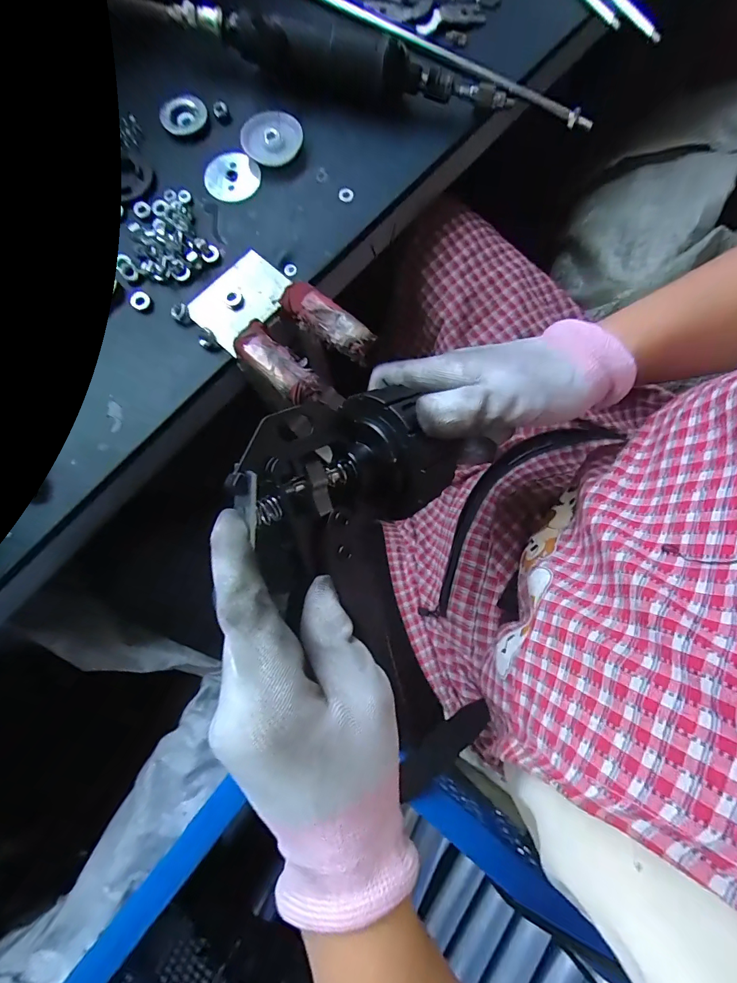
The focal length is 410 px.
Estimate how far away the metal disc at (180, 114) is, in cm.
35.0
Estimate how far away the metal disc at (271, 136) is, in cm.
34.0
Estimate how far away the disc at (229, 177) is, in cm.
34.0
